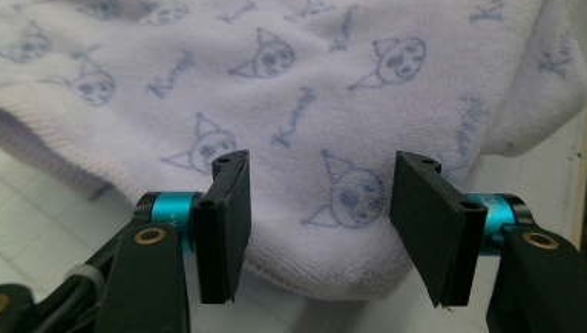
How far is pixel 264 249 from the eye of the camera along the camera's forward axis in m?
0.099

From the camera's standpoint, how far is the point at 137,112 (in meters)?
0.147

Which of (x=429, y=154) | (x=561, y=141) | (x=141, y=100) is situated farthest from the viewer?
(x=561, y=141)

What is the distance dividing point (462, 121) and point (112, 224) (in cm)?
13.9

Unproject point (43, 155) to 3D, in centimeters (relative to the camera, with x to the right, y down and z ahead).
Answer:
(-8.6, -0.4, 11.2)

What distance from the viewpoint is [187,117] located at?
0.483 ft

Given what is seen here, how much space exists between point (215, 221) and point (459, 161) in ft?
0.266

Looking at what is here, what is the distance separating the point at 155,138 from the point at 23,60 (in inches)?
4.32

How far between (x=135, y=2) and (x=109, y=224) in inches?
5.42

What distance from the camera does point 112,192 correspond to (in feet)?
0.473

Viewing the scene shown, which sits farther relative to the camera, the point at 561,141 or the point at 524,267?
the point at 561,141

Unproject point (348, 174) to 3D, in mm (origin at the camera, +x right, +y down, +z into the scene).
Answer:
(19, 3, 118)

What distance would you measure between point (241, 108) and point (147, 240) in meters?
0.091

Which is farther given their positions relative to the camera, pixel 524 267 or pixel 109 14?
pixel 109 14

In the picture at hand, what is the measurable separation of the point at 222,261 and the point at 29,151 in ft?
0.287

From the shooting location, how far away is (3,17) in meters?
0.193

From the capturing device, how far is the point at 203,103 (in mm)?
153

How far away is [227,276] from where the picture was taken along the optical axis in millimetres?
73

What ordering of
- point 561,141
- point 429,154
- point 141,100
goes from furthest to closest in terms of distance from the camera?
point 561,141 → point 141,100 → point 429,154

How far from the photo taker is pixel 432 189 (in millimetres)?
80

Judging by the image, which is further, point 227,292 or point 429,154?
point 429,154

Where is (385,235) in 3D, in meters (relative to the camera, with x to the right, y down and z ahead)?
(0.028, 0.021, 0.103)

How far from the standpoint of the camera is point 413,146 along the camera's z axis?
0.115 metres
